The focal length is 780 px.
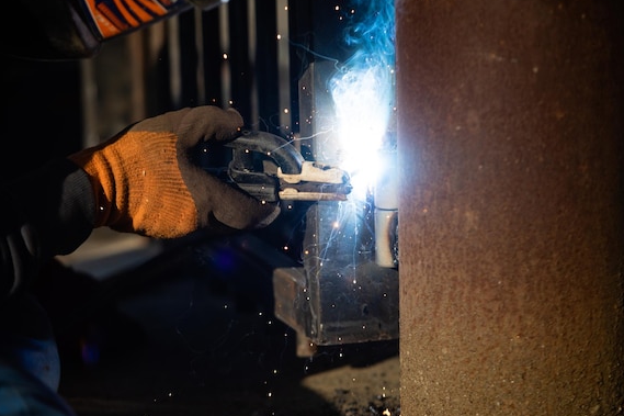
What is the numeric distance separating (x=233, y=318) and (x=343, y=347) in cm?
70

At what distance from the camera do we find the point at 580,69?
57.9 inches

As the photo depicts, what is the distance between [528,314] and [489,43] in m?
0.52

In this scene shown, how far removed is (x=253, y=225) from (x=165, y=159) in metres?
0.30

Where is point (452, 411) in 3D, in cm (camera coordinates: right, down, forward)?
(29, 42, 161)

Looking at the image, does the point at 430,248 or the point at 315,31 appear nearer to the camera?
the point at 430,248

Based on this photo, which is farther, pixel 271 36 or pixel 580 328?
pixel 271 36

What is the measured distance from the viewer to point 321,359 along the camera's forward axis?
2925mm

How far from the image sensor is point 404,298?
1671 mm

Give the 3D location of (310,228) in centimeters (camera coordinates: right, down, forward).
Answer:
(0, 6, 230)

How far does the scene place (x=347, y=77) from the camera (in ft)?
7.25

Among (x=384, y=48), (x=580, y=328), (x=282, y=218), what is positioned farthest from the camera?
(x=282, y=218)

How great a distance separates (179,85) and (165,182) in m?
1.76

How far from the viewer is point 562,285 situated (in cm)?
151

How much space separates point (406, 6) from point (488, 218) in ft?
1.50

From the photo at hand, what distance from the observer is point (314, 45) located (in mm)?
2198

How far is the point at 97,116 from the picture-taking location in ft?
18.4

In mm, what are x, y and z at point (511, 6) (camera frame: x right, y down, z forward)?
(370, -374, 1461)

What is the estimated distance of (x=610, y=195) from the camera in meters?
1.51

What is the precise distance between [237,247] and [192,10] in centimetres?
120

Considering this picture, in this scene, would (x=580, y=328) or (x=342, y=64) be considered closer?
(x=580, y=328)

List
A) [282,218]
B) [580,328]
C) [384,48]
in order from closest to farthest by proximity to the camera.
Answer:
[580,328]
[384,48]
[282,218]

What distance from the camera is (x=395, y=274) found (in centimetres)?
229
